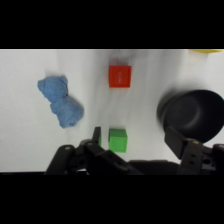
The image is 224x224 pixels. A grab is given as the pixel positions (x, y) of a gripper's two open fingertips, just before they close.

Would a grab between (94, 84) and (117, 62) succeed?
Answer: No

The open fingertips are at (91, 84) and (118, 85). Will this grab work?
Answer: No

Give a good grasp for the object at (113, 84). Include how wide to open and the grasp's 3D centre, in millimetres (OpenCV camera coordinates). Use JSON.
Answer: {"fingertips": [[105, 76], [133, 77]], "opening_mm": 77, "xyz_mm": [20, -104, 339]}

